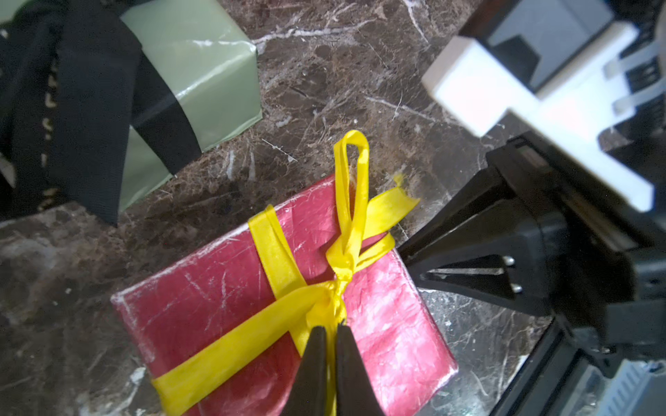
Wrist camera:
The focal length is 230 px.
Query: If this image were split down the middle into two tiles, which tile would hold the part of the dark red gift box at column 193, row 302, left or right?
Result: left
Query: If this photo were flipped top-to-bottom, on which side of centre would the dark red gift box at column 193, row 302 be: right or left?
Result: left
